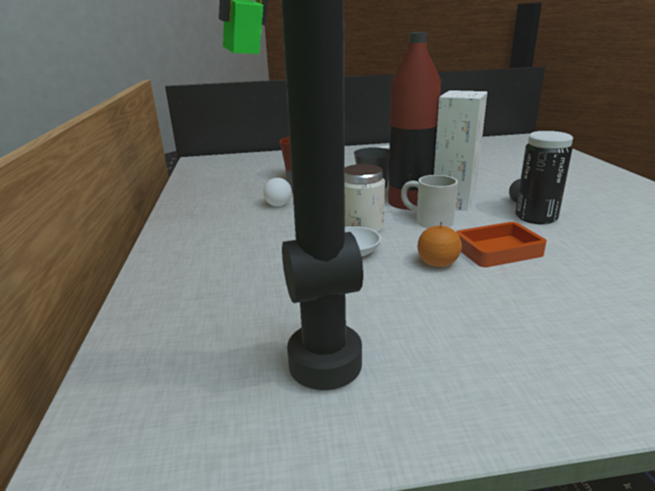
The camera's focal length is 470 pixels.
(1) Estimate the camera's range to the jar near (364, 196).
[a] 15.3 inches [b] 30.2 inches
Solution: b
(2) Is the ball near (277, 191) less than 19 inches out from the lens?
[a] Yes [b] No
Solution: b
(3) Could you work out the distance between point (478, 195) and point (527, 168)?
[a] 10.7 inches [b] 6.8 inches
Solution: b
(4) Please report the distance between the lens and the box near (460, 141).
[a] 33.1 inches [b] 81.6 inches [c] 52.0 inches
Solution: a
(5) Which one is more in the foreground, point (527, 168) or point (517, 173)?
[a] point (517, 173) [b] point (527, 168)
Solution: b
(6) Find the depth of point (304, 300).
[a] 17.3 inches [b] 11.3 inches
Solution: a
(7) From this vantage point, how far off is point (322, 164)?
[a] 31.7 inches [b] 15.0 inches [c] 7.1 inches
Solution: b
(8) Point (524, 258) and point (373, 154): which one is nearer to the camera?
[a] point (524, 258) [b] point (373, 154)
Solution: a
